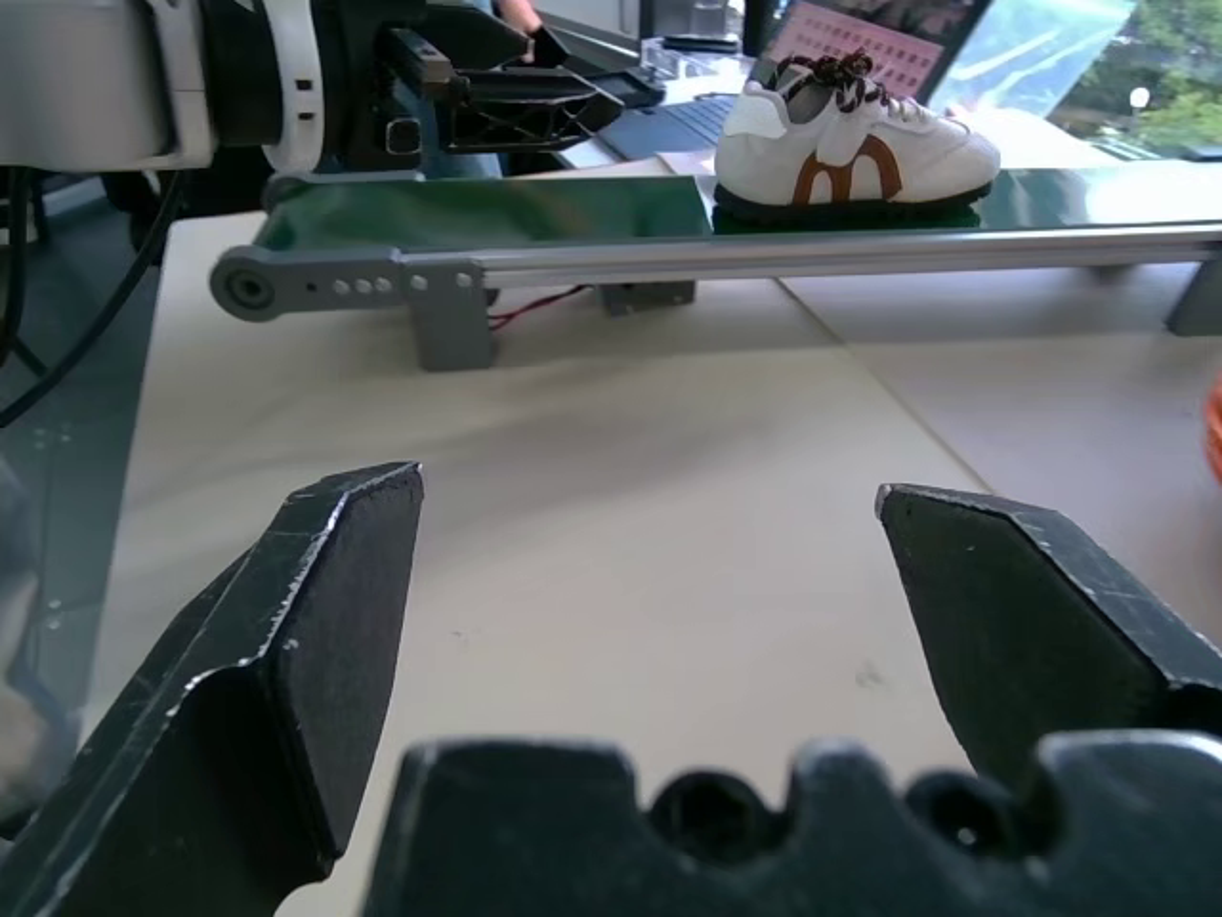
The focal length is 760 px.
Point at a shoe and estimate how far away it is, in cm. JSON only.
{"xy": [816, 142], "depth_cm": 37.7}
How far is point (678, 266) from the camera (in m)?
0.39
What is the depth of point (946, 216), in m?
0.42
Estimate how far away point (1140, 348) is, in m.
0.42
